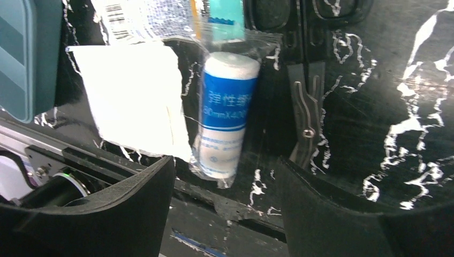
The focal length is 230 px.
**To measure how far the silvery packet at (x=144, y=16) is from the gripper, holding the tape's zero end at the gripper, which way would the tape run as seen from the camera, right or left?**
Left

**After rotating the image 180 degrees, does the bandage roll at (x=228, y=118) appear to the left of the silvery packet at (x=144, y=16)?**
Yes

